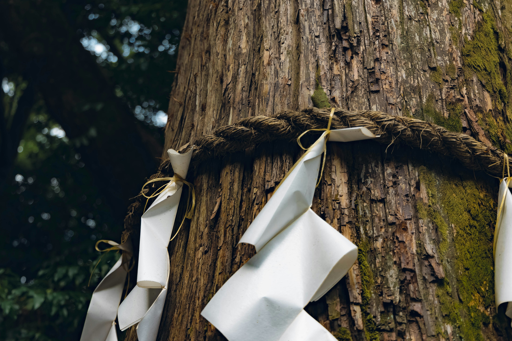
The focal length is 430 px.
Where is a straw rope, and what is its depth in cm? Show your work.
Position in the image: (351, 118)
Endpoints: (203, 136), (502, 154)
Span in the image = √((502 − 203)² + (154 − 136)²) = 300 px
True span ≈ 68.0 cm
Distance from the camera = focal length × true span ÷ span in the image = 430 × 68.0 ÷ 300 = 97.5 cm
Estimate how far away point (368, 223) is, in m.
0.921
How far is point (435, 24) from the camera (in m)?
1.118
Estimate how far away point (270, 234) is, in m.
0.897
